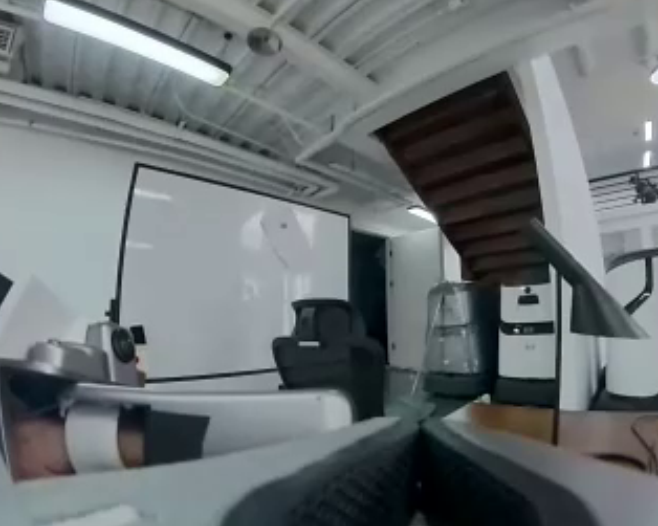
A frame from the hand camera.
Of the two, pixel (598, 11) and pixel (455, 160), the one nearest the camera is pixel (598, 11).
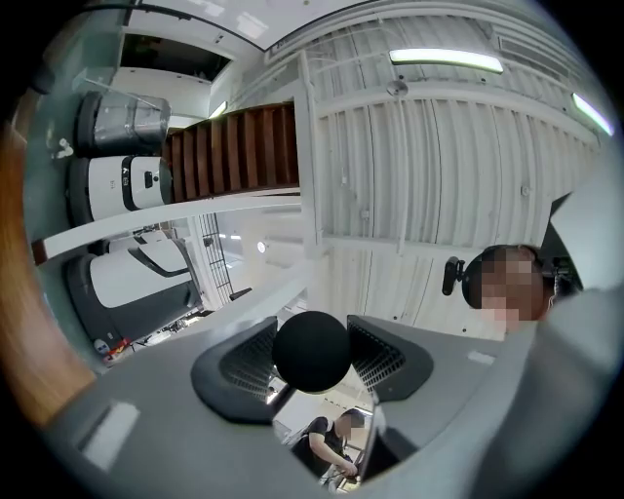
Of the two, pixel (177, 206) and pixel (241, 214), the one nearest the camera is pixel (177, 206).
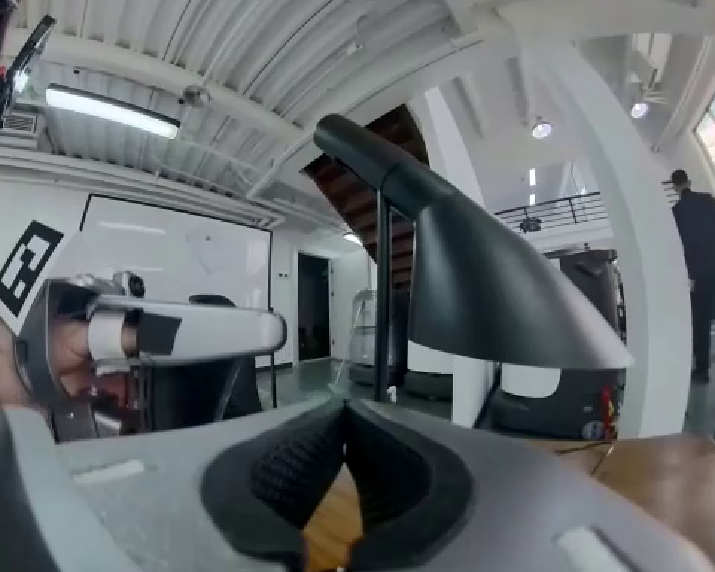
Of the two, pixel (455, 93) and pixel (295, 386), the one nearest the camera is pixel (295, 386).
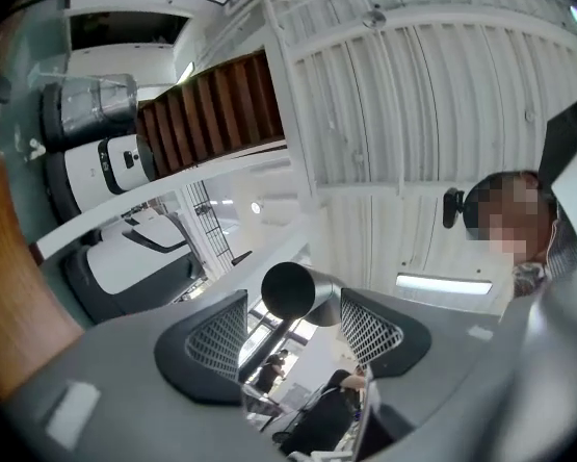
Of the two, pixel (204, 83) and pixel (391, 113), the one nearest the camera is pixel (391, 113).
